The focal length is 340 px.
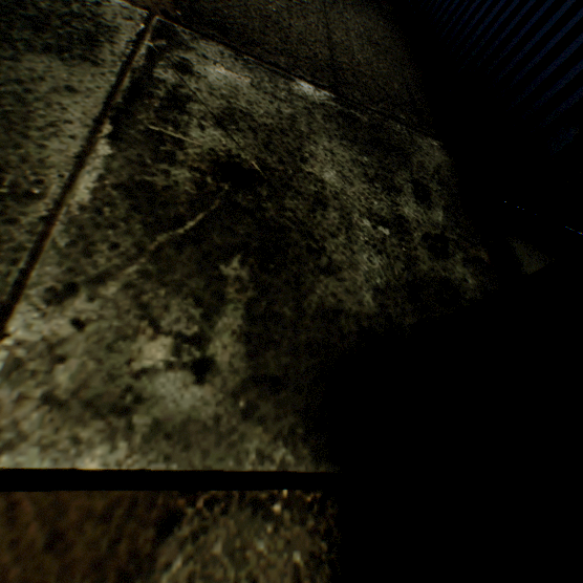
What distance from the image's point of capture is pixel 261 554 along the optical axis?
1.62 metres

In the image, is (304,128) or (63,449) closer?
(63,449)

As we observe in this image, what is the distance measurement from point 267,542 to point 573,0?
5.79 metres

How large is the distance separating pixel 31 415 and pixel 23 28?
2945 millimetres

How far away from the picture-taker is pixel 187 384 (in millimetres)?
1822

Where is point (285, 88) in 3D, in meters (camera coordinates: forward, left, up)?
(3.66, 0.06, 2.29)

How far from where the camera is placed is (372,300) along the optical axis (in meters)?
2.68

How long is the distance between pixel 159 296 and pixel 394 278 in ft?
6.30

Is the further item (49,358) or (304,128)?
(304,128)

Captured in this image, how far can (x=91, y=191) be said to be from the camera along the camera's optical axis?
2.11 m

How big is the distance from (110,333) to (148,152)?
1429 millimetres

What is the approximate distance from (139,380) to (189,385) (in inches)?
9.8

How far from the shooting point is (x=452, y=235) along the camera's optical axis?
143 inches

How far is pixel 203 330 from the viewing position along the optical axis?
6.55ft

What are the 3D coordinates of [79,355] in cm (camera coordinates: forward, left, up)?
(167, 105, -32)

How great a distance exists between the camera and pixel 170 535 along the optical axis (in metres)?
1.51

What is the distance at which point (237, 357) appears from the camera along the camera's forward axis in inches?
79.0

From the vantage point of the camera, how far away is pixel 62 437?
151cm

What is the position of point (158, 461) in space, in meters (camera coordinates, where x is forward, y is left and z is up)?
(1.62, 0.62, -0.80)

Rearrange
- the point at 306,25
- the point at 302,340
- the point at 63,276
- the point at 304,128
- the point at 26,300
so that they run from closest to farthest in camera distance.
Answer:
the point at 26,300, the point at 63,276, the point at 302,340, the point at 304,128, the point at 306,25

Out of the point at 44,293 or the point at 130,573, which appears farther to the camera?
the point at 44,293

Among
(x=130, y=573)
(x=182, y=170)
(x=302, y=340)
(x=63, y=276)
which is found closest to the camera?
(x=130, y=573)

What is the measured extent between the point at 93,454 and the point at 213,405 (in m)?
0.57
